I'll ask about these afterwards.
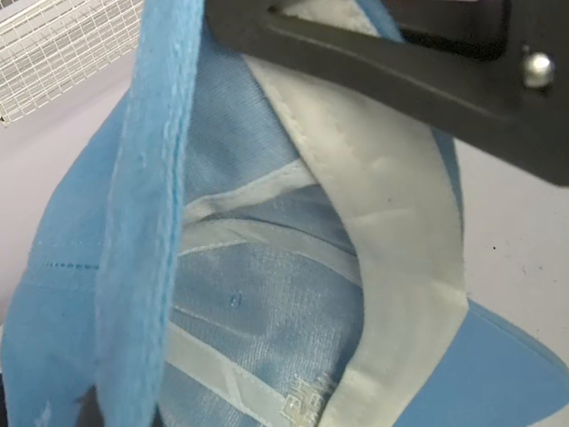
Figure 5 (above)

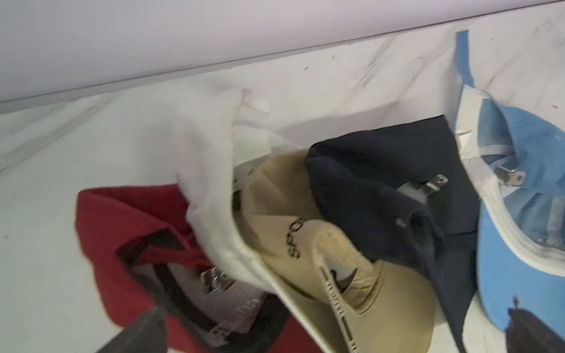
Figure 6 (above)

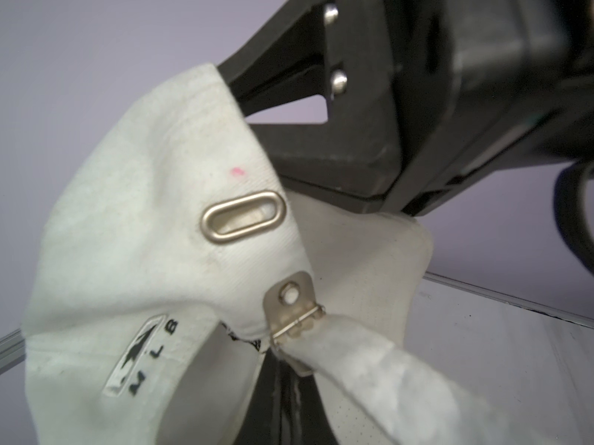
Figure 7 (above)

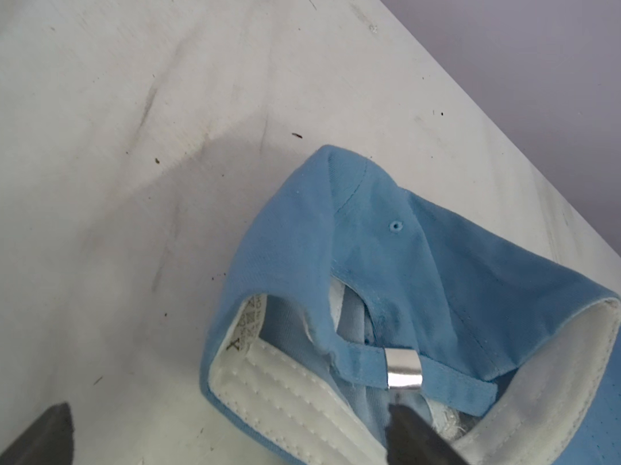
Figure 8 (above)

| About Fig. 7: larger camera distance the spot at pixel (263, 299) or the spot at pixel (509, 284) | spot at pixel (509, 284) |
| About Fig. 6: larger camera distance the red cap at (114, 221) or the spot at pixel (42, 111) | spot at pixel (42, 111) |
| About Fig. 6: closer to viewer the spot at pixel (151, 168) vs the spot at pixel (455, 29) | spot at pixel (151, 168) |
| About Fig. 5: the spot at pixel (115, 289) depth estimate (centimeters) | 8.0 |
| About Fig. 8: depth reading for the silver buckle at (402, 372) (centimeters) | 21.2 |
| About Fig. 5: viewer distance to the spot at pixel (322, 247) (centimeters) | 15.7 |
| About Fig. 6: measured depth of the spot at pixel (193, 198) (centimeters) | 28.6 |
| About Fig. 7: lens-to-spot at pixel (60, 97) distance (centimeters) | 35.9 |
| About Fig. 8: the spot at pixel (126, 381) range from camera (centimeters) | 14.2 |
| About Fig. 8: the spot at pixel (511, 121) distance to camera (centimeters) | 49.3 |
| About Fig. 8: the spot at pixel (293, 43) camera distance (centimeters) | 29.2 |
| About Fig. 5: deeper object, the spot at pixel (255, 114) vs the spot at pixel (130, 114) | spot at pixel (255, 114) |
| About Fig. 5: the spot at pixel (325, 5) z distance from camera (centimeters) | 11.7 |
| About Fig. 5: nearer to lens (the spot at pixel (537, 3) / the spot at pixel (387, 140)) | spot at pixel (537, 3) |
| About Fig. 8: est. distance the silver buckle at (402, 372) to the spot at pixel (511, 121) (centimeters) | 38.2 |
